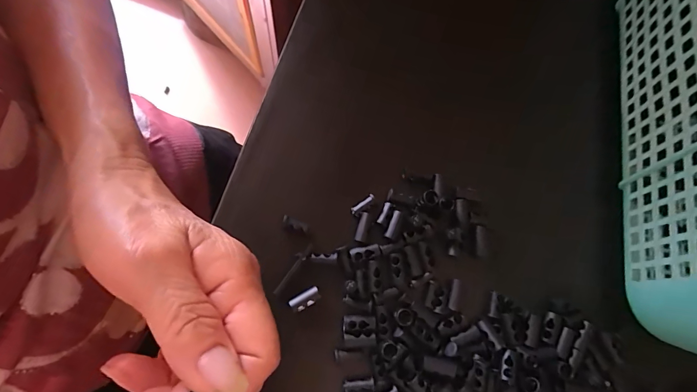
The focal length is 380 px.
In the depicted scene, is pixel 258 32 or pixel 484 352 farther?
pixel 258 32

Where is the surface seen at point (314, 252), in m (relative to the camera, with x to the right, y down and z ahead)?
(-0.020, 0.033, 0.228)

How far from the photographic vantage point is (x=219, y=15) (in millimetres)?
853

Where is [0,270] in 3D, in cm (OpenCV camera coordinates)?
(-21.0, 4.5, 23.2)

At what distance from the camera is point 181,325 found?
0.459 ft

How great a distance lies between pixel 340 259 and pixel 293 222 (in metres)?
0.036

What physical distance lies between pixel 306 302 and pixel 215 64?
1.106m

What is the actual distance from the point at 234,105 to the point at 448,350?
1137mm

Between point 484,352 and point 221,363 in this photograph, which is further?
point 484,352

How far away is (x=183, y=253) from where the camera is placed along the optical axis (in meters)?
0.152

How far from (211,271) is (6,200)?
154 mm

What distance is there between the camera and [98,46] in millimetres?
226

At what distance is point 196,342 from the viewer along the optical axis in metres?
0.140

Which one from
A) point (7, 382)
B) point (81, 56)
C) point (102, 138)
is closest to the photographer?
point (102, 138)

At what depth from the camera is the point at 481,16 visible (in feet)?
1.098

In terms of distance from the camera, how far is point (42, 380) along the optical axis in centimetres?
28.6

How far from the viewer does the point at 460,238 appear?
0.234 metres

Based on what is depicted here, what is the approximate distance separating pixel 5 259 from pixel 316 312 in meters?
0.192

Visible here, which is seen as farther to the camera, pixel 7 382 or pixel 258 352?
pixel 7 382

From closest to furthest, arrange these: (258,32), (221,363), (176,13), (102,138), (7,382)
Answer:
(221,363) < (102,138) < (7,382) < (258,32) < (176,13)

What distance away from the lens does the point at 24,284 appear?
253 millimetres

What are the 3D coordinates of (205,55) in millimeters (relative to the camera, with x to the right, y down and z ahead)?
(-432, -424, 1158)

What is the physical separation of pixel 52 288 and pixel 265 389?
0.178m
